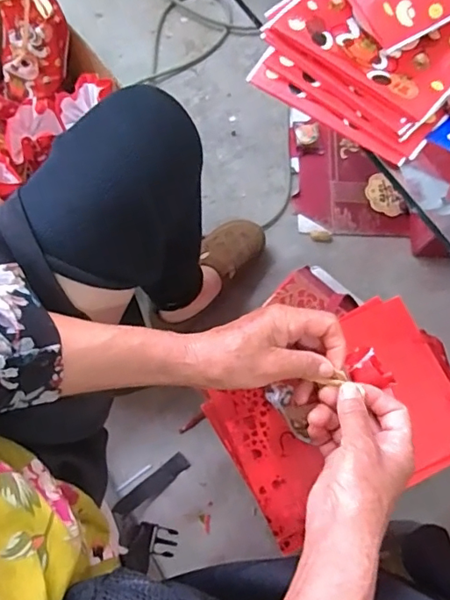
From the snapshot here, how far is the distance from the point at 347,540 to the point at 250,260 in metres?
0.539

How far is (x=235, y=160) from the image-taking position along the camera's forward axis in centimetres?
94.3

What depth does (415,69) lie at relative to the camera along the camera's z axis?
414 mm

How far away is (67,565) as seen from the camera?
33.6 centimetres

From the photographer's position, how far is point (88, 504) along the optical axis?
41.5 centimetres

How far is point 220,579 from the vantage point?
451 millimetres

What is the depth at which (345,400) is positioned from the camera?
40.4 centimetres

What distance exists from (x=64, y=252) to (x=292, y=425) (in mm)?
274

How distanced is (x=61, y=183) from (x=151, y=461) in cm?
52.1

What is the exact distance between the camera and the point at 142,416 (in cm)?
79.2

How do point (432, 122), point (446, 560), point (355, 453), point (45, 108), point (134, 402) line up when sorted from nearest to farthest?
point (355, 453), point (432, 122), point (446, 560), point (45, 108), point (134, 402)

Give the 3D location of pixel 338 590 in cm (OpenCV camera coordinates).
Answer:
(6.8, 17.7, 30.8)

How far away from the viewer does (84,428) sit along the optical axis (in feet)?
1.434

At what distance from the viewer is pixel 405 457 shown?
37.9 centimetres

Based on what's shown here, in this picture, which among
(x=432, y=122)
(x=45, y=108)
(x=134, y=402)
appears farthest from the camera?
(x=134, y=402)

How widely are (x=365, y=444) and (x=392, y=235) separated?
2.011ft

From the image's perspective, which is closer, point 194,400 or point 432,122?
point 432,122

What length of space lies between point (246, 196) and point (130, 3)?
49.5 cm

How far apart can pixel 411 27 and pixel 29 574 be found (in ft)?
1.535

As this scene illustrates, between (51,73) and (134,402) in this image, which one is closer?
(51,73)

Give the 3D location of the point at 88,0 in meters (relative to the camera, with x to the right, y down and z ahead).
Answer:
(-0.283, -0.618, 1.048)

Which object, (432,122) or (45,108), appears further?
(45,108)

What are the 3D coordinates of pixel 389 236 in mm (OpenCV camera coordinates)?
(292, -112, 908)
